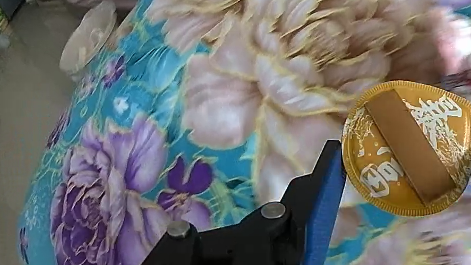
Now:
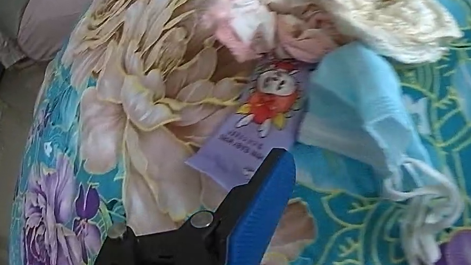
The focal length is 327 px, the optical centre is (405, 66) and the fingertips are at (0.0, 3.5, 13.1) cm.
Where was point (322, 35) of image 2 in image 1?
out of view
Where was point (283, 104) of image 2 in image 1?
out of view
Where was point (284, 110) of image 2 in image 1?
out of view
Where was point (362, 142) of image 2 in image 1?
out of view
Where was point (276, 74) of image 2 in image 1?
out of view
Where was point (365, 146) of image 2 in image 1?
out of view
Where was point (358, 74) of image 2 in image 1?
out of view
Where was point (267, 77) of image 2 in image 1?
[464, 90]
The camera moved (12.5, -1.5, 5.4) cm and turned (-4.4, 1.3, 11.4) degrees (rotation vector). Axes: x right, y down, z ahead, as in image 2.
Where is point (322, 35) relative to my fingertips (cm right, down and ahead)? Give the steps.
In image 1: out of view, so can't triangulate
Estimated depth ≈ 18.7 cm
Right of the camera ≈ -4.9 cm
Down from the camera ≈ -1.8 cm
From the fingertips = (right, down, depth) - fingertips = (-4.9, -1.8, 18.7) - (0.0, 3.5, 13.1) = (-4.9, -5.3, 5.6) cm
Would the fingertips close on that exact spot? no
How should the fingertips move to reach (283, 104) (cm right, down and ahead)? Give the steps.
In image 1: out of view, so can't triangulate
Estimated depth ≈ 17.6 cm
Right of the camera ≈ -6.9 cm
Down from the camera ≈ 2.2 cm
From the fingertips = (right, down, depth) - fingertips = (-6.9, 2.2, 17.6) - (0.0, 3.5, 13.1) = (-6.9, -1.3, 4.5) cm
Would the fingertips close on that exact spot? no
